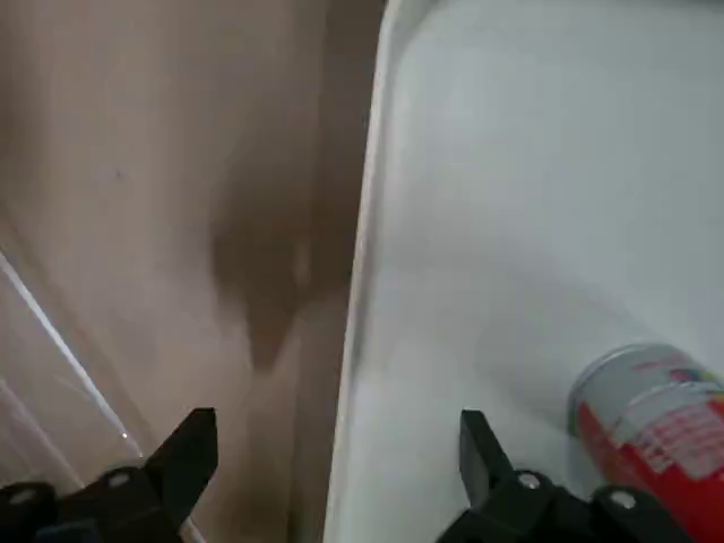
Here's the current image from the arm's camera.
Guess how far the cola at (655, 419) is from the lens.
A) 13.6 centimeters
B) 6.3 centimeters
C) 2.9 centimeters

A

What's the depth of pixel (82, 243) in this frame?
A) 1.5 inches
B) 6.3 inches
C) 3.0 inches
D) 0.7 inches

B

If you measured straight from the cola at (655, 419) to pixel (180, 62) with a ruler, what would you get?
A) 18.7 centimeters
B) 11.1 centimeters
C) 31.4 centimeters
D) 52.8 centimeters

A

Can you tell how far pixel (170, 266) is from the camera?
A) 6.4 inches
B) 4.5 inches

A

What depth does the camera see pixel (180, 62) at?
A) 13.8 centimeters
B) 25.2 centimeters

A

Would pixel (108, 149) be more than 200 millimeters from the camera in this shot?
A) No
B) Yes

A

